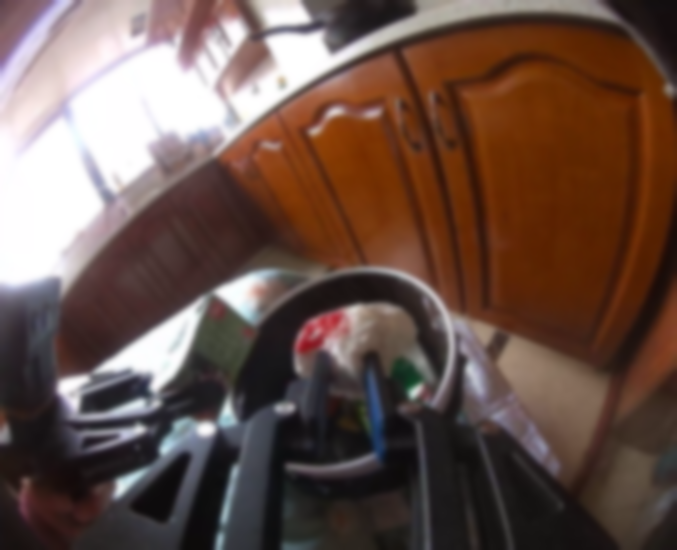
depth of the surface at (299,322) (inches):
11.3
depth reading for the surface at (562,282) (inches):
15.1
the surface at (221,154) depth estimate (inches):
45.5
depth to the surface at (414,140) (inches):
16.6
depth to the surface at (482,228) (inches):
18.4
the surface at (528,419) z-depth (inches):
11.7
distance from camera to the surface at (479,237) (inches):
19.1
